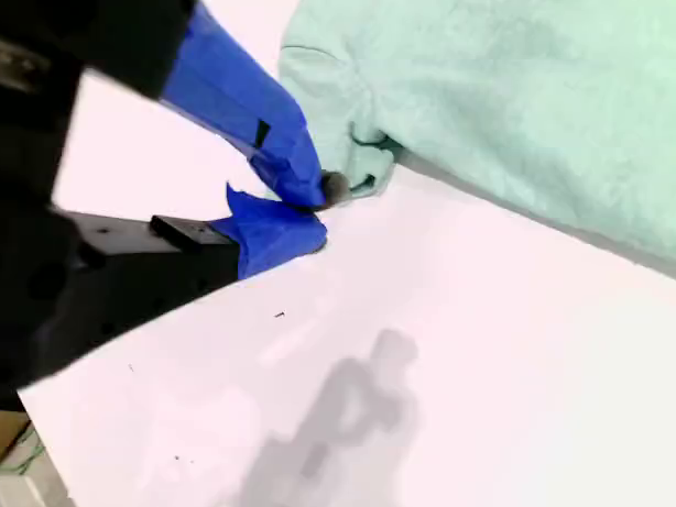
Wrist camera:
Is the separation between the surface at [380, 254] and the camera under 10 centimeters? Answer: No
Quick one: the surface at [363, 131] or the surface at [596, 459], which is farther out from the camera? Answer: The surface at [363, 131] is more distant.
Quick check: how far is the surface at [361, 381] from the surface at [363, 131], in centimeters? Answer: Best guess: 10.6 centimeters.
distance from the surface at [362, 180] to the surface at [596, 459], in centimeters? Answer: I get 13.2 centimeters.
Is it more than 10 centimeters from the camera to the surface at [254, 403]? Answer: Yes
